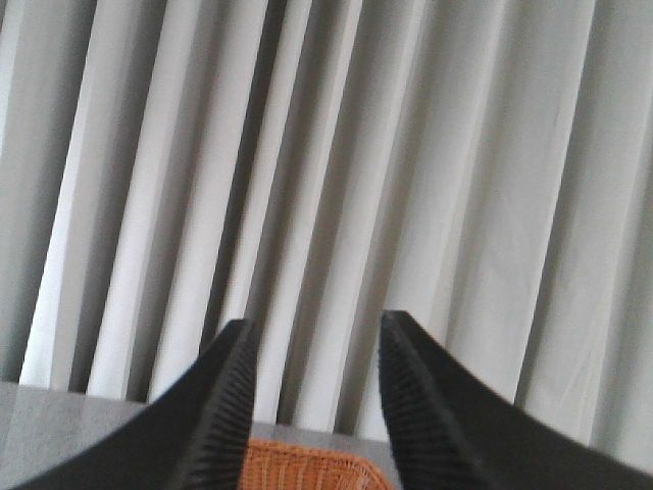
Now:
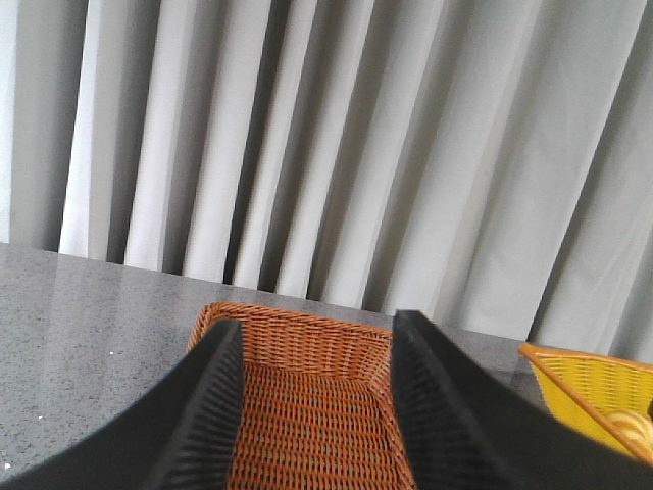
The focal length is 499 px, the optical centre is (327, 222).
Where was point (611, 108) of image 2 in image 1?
[552, 229]
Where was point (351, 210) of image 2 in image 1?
[320, 329]
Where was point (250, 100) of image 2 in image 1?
[221, 227]
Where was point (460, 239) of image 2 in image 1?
hidden
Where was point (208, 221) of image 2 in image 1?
[177, 345]
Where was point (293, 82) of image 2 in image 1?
[262, 210]
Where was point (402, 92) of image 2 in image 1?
[363, 217]
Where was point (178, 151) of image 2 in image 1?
[149, 277]
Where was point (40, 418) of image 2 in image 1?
out of view
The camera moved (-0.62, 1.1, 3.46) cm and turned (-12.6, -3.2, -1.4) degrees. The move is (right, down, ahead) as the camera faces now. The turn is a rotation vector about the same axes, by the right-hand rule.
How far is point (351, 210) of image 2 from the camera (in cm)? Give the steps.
In image 1: (320, 329)
Lens distortion: small
Corrected for the turn = (320, 329) rotated by (12.6, 3.2, 1.4) degrees = (347, 218)
Disparity in y = 218 - 210 = 8 px, too small to triangulate
Depth by eye: about 77.6 cm
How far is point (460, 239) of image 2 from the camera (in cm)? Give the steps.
In image 1: hidden, so can't triangulate
Depth by eye: about 79.6 cm
